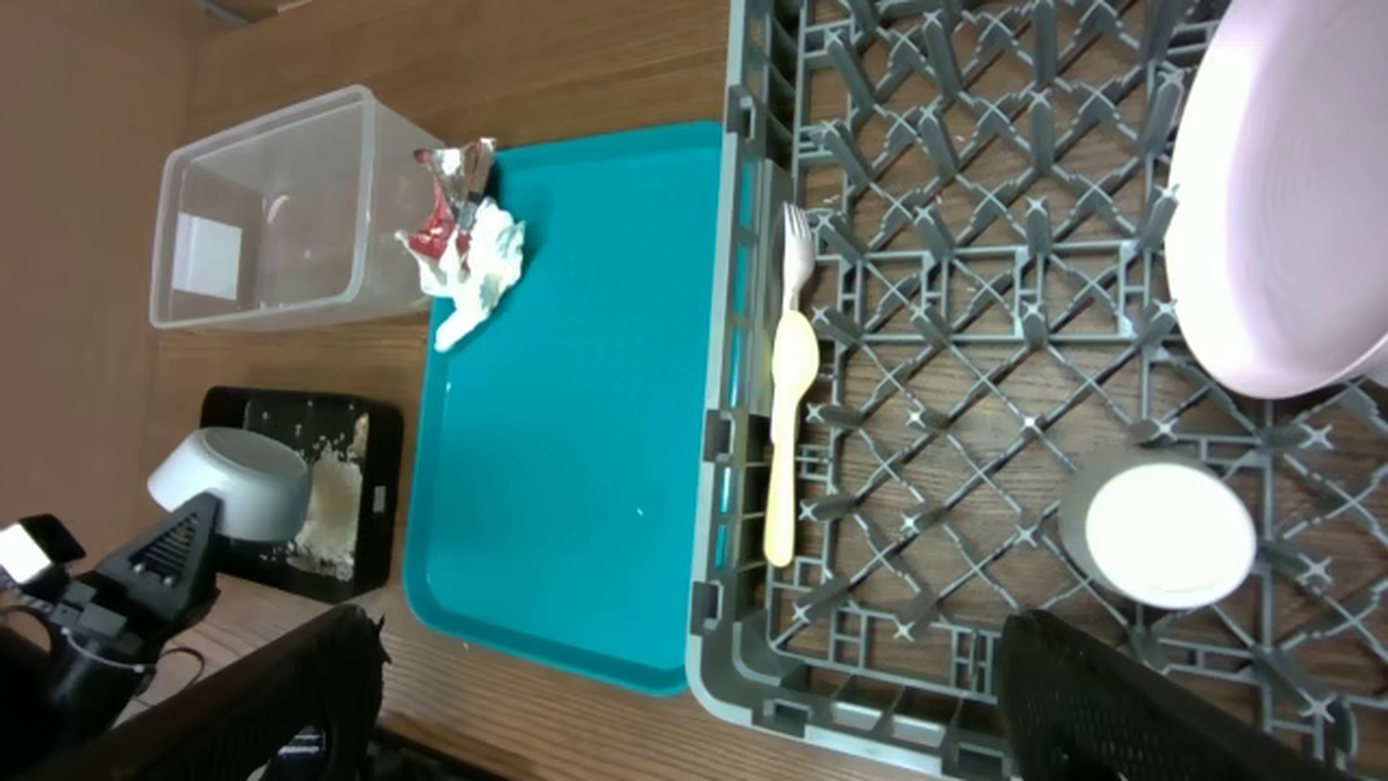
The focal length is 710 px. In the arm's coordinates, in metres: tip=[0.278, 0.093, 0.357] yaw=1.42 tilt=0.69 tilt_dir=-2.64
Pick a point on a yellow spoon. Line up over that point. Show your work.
Yellow spoon: pixel (797, 348)
Spot straight below the gripper: (960, 506)
Gap right in the image ≈ -0.086 m
Gap up in the image ≈ 0.093 m
Image right, in the arm's axes = (cos(yaw), sin(yaw)) = (cos(1.42), sin(1.42)) = (0.150, 0.989)
Image up, in the arm's axes = (-sin(yaw), cos(yaw)) = (-0.989, 0.150)
Move = gap right × image right + gap up × image up = -0.086 × (0.150, 0.989) + 0.093 × (-0.989, 0.150) = (-0.105, -0.071) m
New position = tip + move = (0.278, 0.093) + (-0.105, -0.071) = (0.173, 0.022) m
Distance to move = √((-0.105)² + (-0.071)²) = 0.127 m
Lined up before moving (within 0.02 m)? 0.127 ≥ 0.02, so no
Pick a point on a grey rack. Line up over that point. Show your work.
Grey rack: pixel (961, 356)
Spot straight below the gripper: (960, 506)
Gap right in the image ≈ 0.003 m
Gap up in the image ≈ 0.087 m
Image right, in the arm's axes = (cos(yaw), sin(yaw)) = (cos(1.42), sin(1.42)) = (0.150, 0.989)
Image up, in the arm's axes = (-sin(yaw), cos(yaw)) = (-0.989, 0.150)
Move = gap right × image right + gap up × image up = 0.003 × (0.150, 0.989) + 0.087 × (-0.989, 0.150) = (-0.086, 0.016) m
New position = tip + move = (0.278, 0.093) + (-0.086, 0.016) = (0.192, 0.109) m
Distance to move = √((-0.086)² + 0.016²) = 0.087 m
Lined up before moving (within 0.02 m)? 0.087 ≥ 0.02, so no
